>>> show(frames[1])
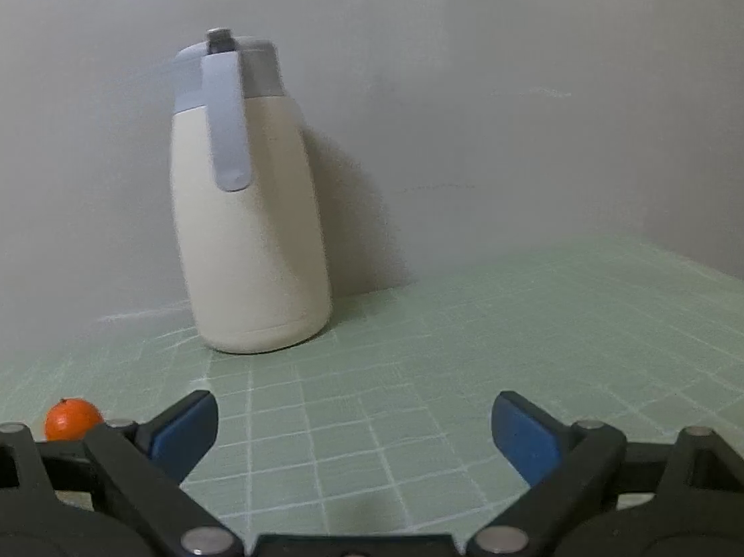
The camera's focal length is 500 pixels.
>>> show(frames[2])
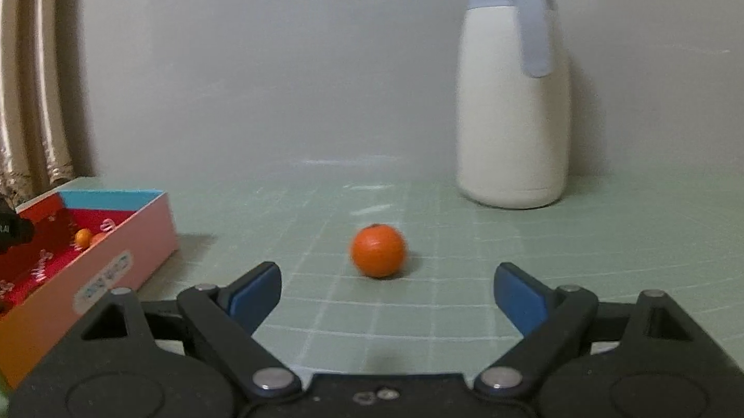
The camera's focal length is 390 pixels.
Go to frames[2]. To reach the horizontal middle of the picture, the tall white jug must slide left.
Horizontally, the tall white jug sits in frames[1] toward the left.
